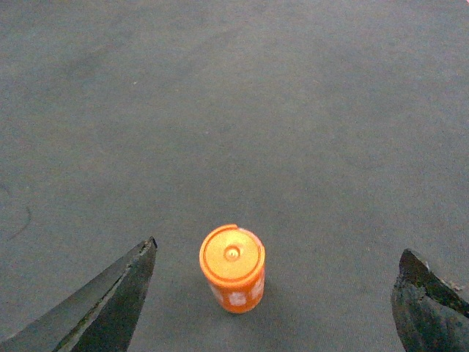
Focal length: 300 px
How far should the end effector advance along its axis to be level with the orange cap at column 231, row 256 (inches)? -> approx. 3.0 inches
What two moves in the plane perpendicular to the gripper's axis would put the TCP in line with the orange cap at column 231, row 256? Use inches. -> left by 0.6 inches; down by 3.0 inches
